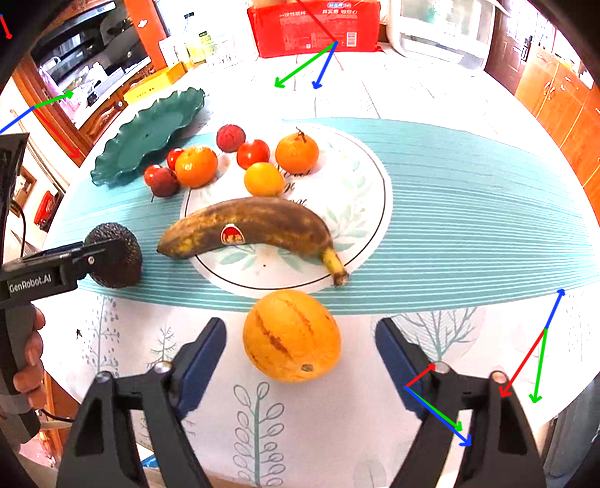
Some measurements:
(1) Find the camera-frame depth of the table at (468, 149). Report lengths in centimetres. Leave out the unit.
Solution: 20.4
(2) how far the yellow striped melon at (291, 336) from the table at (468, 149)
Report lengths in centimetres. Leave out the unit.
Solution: 29.0
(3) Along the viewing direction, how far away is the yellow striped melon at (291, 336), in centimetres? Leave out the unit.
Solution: 10.1
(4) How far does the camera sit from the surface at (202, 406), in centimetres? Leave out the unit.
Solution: 13.4
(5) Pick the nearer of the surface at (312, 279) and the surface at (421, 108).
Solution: surface at (312, 279)
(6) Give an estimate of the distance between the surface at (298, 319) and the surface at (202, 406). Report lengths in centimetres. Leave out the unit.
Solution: 11.3
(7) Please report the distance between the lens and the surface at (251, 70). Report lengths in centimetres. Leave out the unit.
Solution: 35.1
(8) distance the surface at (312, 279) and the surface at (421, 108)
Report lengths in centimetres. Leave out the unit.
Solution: 29.1
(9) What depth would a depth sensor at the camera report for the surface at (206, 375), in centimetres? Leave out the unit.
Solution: 8.1
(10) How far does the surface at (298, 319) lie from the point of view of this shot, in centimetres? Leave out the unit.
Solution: 10.6
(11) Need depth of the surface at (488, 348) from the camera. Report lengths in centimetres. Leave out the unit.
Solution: 12.4
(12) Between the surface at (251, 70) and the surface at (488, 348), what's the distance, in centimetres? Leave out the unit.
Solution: 57.2
